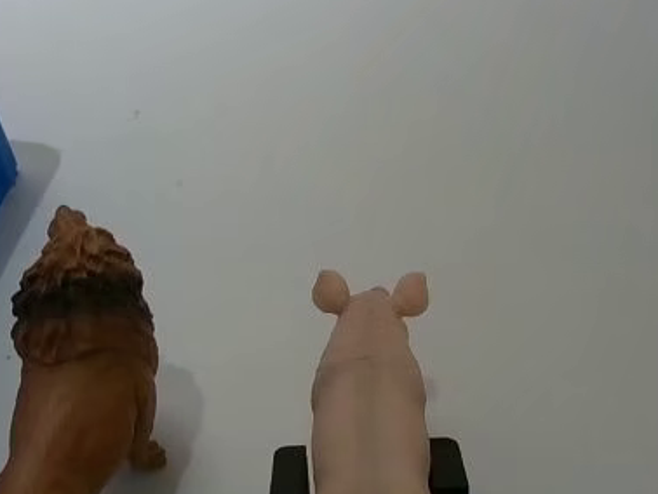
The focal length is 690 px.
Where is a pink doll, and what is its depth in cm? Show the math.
Pixel: (368, 437)
Edges: (312, 439), (429, 439)
Size in pixels = 429 - 312 = 117 px
True size ≈ 2.7 cm
Depth = focal length × true size / size in pixels = 690 × 2.7 / 117 = 15.9 cm
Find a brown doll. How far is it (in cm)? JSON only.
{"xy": [73, 430], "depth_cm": 15.4}
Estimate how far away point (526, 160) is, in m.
0.297
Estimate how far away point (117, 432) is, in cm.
16.2
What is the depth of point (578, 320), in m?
0.239
